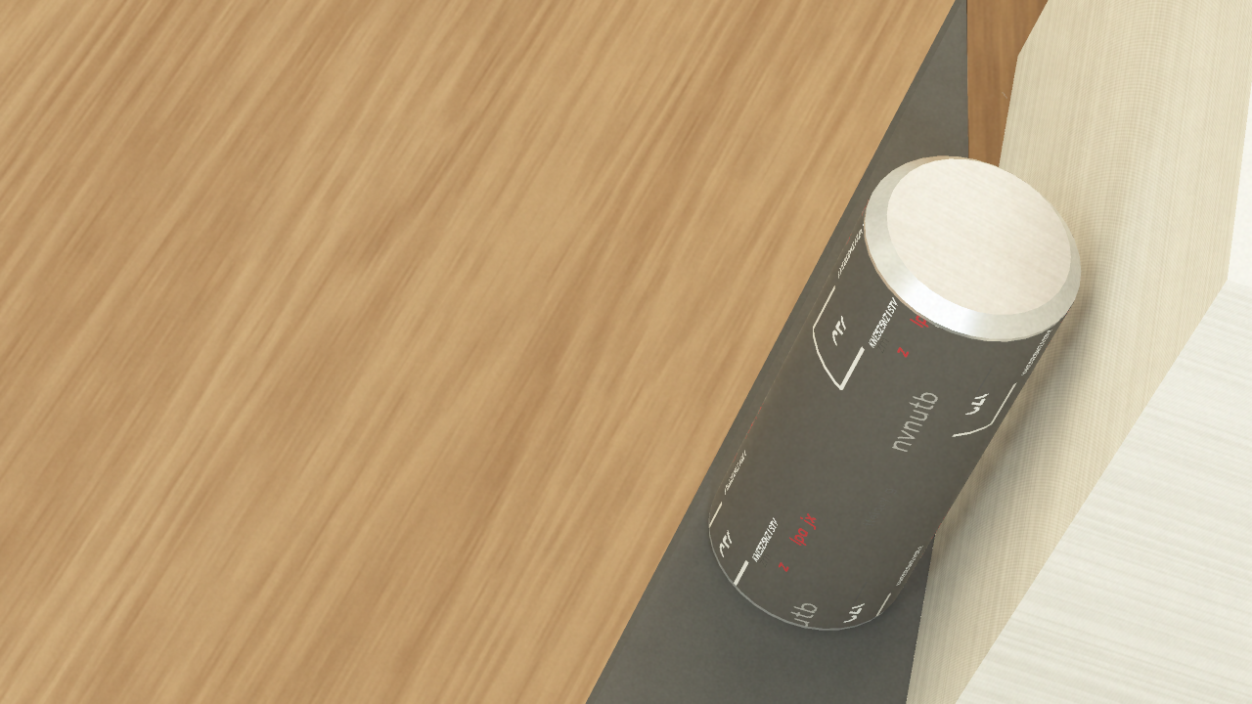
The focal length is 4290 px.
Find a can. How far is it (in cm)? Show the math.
Pixel: (892, 390)
Edge pixels: (796, 338), (984, 450)
Span in pixels = √((984 - 796)² + (450 - 338)²) = 219 px
Actual span ≈ 5.2 cm
Distance = focal length × actual span / span in pixels = 4290 × 5.2 / 219 = 101.9 cm
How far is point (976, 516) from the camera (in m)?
1.06
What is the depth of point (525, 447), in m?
2.14
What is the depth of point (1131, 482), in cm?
94.0
